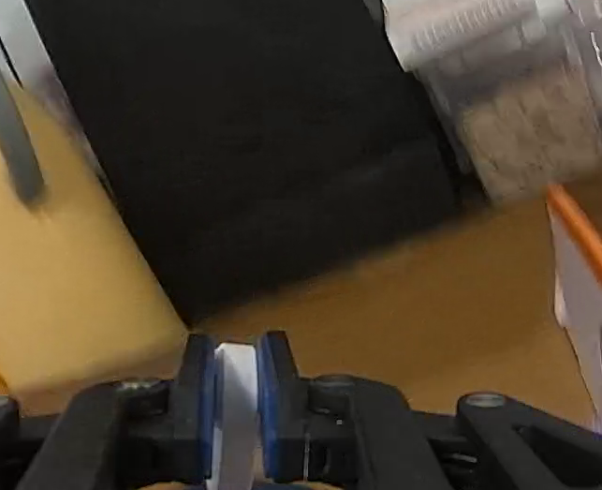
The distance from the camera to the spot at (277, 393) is 10.3 centimetres.
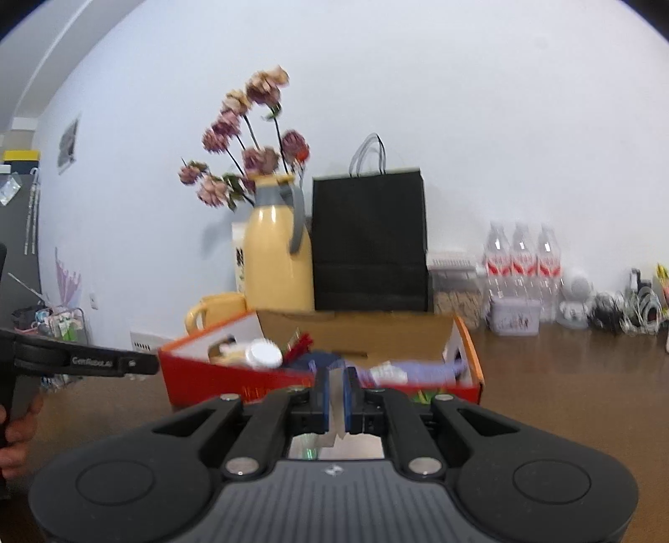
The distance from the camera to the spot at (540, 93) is 51.7 centimetres.
